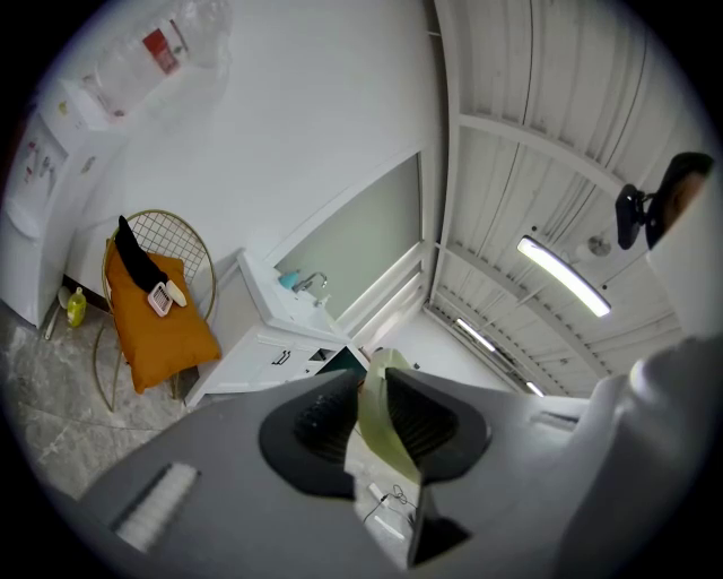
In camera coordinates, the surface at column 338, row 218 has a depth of 52.8 inches.
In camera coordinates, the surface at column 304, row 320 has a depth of 48.2 inches.
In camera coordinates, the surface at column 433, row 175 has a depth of 60.6 inches.
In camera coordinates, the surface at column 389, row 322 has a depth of 144.0 inches.
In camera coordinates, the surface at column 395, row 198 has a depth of 65.0 inches.
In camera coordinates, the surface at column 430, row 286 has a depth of 170.2 inches.
